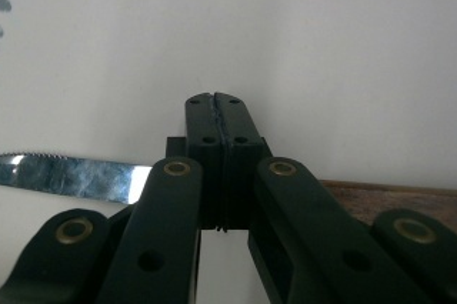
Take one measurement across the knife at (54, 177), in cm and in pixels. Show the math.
Actual size ≈ 1.5 cm
Opposite edges: (52, 193), (57, 156)
Size in pixels = √((57 - 52)² + (193 - 156)²) = 37 px
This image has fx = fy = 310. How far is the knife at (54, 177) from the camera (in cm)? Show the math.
Distance = focal length × actual size / size in pixels = 310 × 1.5 / 37 = 12.6 cm
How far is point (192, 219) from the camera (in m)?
0.060
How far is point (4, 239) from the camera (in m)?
0.127
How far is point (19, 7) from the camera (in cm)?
14.0
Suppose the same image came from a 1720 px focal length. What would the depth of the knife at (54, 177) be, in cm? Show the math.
Distance = focal length × actual size / size in pixels = 1720 × 1.5 / 37 = 69.7 cm
